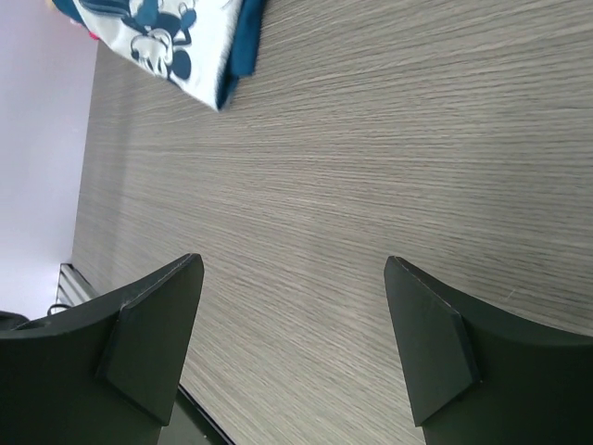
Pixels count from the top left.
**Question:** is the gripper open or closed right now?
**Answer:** It's open

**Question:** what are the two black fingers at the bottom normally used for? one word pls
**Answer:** Grasping

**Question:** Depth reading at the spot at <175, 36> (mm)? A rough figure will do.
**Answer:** It's roughly 336 millimeters from the lens.

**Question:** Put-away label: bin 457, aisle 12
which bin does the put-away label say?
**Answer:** Bin 457

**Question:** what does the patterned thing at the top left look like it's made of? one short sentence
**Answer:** It looks like soft fabric.

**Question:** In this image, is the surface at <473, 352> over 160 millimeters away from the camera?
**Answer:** no

